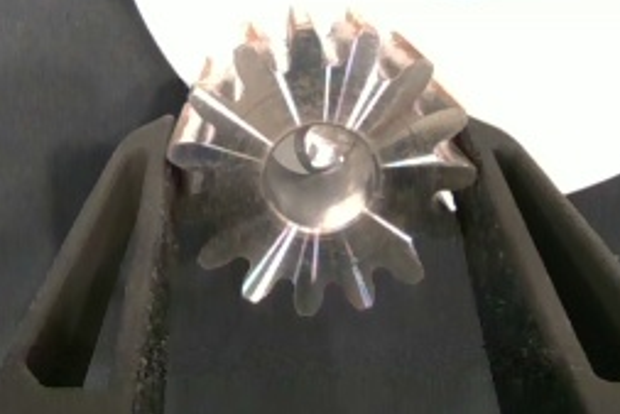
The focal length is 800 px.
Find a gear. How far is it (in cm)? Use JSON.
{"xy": [312, 145], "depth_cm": 10.6}
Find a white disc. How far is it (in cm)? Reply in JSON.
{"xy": [596, 57], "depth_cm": 15.4}
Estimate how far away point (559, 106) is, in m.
0.157
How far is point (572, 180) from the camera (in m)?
0.161
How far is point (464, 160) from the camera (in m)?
0.107
